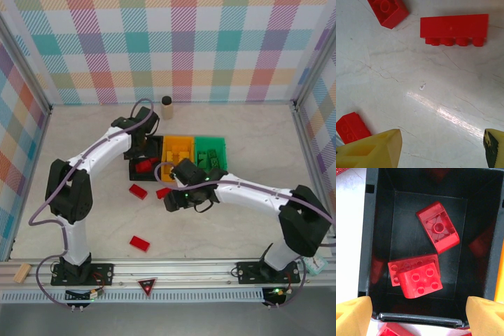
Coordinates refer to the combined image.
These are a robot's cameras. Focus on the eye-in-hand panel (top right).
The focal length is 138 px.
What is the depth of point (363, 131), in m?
0.21
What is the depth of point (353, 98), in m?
0.22
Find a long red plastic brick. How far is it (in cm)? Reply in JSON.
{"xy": [454, 26], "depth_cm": 12.4}
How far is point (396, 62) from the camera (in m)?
0.19
